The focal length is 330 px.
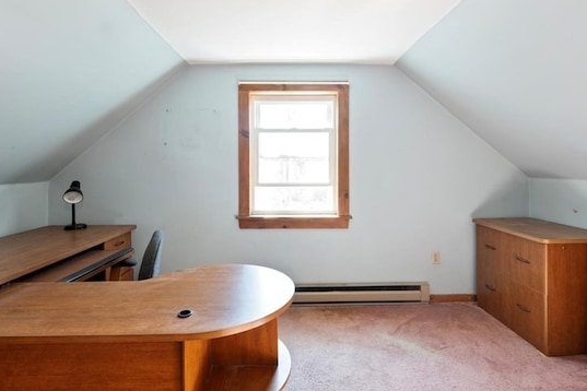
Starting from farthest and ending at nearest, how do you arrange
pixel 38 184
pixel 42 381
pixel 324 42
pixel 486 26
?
pixel 38 184 > pixel 324 42 > pixel 486 26 > pixel 42 381

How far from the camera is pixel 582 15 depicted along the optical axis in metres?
1.48

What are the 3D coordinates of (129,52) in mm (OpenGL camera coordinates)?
(-1105, 961, -2234)

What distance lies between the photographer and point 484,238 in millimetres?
2993

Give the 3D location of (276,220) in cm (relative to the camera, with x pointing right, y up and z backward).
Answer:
(-17, -23, -311)

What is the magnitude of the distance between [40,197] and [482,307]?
13.6ft

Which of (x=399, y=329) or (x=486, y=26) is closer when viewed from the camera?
(x=486, y=26)

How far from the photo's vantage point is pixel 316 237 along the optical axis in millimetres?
3144

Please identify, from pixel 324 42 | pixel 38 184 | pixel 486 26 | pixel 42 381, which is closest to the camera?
pixel 42 381

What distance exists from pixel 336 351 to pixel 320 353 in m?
0.11

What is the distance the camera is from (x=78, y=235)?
262 centimetres

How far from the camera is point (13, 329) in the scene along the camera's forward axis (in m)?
1.08

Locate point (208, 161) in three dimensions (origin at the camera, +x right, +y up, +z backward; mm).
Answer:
(-799, 322, -3102)

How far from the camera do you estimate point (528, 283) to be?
2.42m

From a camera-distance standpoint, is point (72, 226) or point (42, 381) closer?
point (42, 381)

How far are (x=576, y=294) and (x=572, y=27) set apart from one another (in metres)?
1.74

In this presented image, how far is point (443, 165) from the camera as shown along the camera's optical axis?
3162mm

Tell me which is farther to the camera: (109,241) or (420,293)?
(420,293)

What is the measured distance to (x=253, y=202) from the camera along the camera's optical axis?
3198 mm

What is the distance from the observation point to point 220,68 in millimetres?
3071

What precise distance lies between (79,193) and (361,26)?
2609mm

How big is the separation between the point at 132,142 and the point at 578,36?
10.6 feet

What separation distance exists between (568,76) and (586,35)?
31 centimetres
